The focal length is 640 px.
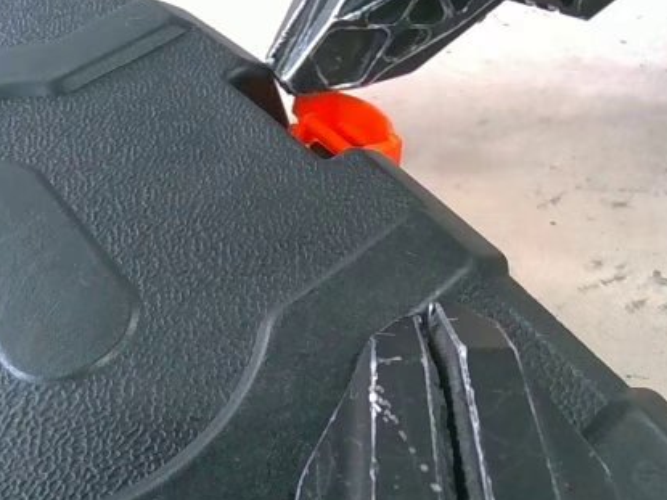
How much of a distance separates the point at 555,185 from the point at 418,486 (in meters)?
0.138

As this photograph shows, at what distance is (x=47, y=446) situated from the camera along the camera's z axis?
0.093 m

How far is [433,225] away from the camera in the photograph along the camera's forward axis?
13.1 cm

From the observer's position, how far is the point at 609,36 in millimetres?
221

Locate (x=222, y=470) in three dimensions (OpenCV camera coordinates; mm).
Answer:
(-16, 31, 88)

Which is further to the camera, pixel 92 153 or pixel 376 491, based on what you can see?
pixel 92 153

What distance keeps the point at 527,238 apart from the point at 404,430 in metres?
0.111

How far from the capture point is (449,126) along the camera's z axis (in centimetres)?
19.4

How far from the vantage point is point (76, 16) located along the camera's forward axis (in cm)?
17.0

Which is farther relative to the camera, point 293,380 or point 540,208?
point 540,208

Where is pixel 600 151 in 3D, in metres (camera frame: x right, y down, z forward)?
(0.079, -0.029, 0.186)

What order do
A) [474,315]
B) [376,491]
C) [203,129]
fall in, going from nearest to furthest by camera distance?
[376,491]
[474,315]
[203,129]

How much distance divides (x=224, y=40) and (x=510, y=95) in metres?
0.094

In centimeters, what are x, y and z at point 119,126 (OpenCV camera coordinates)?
(-5.1, -3.0, 15.8)

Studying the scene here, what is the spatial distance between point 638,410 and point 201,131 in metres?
0.112

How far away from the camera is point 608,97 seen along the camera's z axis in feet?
0.660

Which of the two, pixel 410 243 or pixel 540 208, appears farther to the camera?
pixel 540 208

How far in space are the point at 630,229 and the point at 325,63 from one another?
0.093m

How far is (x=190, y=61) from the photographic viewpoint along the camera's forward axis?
16.5cm

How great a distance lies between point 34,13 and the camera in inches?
6.86

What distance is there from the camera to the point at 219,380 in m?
0.101

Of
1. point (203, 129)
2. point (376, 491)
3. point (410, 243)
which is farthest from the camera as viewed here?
point (203, 129)
